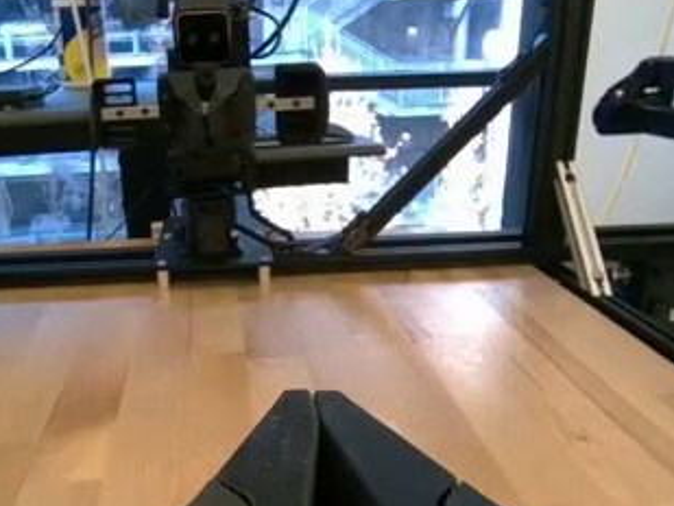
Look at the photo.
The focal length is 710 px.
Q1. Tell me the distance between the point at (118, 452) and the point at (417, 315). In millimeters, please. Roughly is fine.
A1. 326

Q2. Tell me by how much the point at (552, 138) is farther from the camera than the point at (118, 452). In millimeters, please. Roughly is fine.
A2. 345

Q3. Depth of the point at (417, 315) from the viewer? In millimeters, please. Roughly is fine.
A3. 664

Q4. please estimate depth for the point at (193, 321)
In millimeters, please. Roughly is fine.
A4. 635

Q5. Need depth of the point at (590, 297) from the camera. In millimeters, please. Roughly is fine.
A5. 712

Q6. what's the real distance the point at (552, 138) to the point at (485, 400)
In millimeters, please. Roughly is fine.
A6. 359

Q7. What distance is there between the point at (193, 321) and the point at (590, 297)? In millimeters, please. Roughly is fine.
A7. 380

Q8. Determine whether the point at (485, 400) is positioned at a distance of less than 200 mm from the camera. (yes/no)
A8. No.

